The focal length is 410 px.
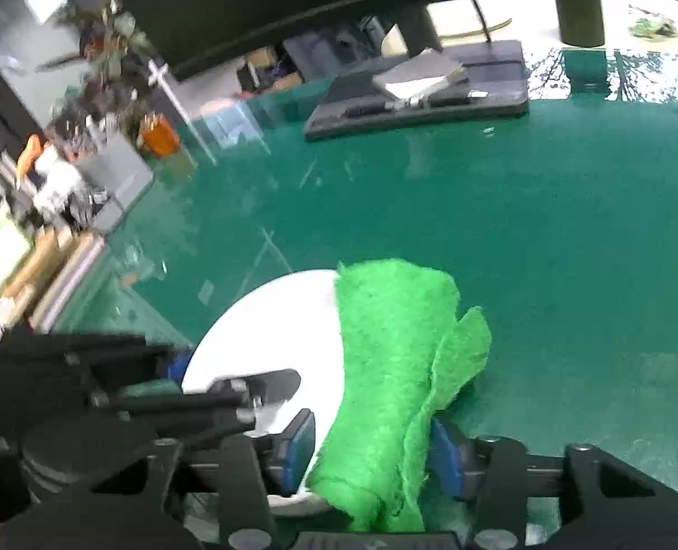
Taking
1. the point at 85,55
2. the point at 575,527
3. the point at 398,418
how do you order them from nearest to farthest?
the point at 575,527, the point at 398,418, the point at 85,55

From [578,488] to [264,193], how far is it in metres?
0.357

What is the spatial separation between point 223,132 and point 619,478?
57.9 centimetres

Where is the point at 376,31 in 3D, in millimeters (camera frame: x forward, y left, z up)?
(2033, -176, 1353)

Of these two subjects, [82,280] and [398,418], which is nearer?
[398,418]

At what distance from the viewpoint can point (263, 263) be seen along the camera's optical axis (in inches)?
12.26

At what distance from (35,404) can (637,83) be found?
488 millimetres

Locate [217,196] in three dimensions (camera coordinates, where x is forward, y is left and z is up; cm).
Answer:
(41.8, 12.5, 8.2)

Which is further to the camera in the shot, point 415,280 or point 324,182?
point 324,182

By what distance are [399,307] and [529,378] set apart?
7.9 cm

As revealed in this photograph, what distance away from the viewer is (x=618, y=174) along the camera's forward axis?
0.777ft

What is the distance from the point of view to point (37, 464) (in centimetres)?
8.8

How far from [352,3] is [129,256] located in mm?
340

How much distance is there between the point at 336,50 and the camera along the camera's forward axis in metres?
1.960

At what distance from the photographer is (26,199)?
86.9 cm

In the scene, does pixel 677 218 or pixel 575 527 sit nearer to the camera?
pixel 575 527

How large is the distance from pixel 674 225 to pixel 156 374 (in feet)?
1.003

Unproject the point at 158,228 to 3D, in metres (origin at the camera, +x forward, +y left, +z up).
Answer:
(0.433, 0.198, 0.055)

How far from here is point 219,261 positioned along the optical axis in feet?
1.111

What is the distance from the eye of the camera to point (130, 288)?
0.377m

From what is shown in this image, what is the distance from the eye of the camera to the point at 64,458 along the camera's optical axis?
0.094 meters

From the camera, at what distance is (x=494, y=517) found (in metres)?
0.057

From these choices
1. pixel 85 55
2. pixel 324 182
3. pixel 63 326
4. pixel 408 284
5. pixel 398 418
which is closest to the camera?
pixel 398 418
